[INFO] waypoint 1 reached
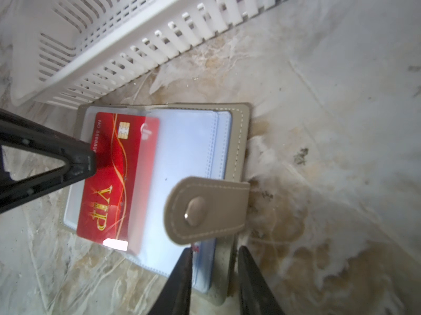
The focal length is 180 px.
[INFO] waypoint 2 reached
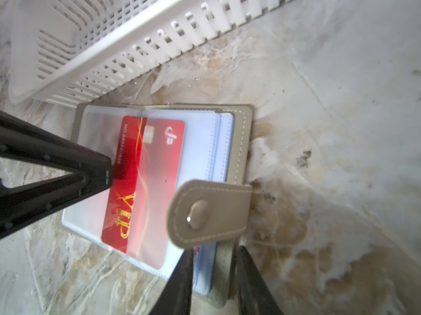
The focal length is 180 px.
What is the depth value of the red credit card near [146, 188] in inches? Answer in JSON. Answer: {"estimate_in": 4.6}
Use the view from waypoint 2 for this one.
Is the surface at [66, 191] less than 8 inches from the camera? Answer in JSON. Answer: {"estimate": true}
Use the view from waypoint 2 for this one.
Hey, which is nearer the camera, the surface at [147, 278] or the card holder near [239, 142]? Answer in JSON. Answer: {"estimate": "card holder near [239, 142]"}
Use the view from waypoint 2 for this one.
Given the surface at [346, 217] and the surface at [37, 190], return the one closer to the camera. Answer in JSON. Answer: {"estimate": "surface at [346, 217]"}
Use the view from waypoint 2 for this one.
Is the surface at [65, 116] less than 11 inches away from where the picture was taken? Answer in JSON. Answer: {"estimate": true}
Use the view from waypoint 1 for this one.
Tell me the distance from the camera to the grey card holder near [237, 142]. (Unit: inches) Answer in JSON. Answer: {"estimate_in": 4.1}
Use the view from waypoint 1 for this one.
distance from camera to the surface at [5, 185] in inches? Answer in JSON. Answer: {"estimate_in": 3.9}
